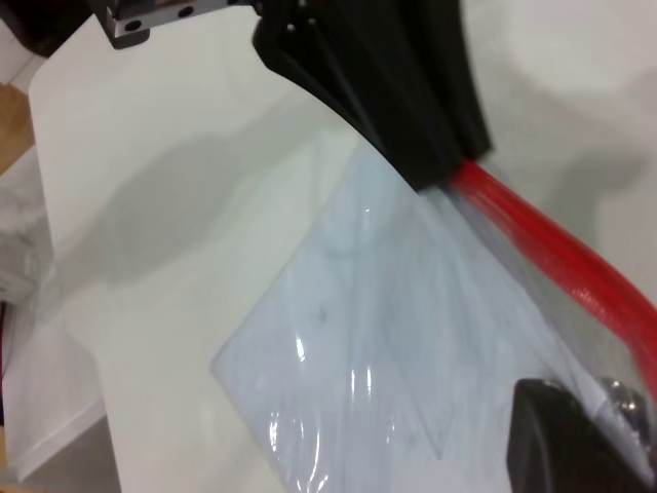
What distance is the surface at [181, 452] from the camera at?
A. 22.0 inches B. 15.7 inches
B
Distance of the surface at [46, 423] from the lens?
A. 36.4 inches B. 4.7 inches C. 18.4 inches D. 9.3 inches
A
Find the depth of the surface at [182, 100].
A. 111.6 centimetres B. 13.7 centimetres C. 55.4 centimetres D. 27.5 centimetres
C
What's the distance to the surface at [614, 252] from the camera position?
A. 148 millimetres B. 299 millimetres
B
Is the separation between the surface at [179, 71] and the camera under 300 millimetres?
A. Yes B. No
B
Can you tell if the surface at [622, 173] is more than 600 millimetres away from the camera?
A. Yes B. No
B
